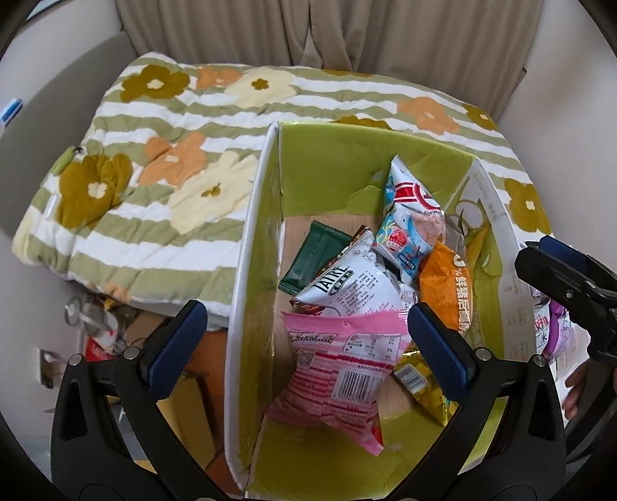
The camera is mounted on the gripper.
Q: Work out whether the spot at pixel column 202, row 266 or the spot at pixel column 505, row 261 is the more distant one. Answer in a sentence.
A: Depth comparison of the spot at pixel column 202, row 266 and the spot at pixel column 505, row 261: the farther is the spot at pixel column 202, row 266.
Q: Camera-to-spot at pixel column 230, row 404 range? Answer in a sentence.
A: From where the picture was taken, the spot at pixel column 230, row 404 is about 0.101 meters away.
Q: Which is more close to camera, the spot at pixel column 149, row 302 or the spot at pixel column 295, row 162? Answer in a sentence.
A: Comparing the spot at pixel column 149, row 302 and the spot at pixel column 295, row 162, the smaller distance from the camera belongs to the spot at pixel column 295, row 162.
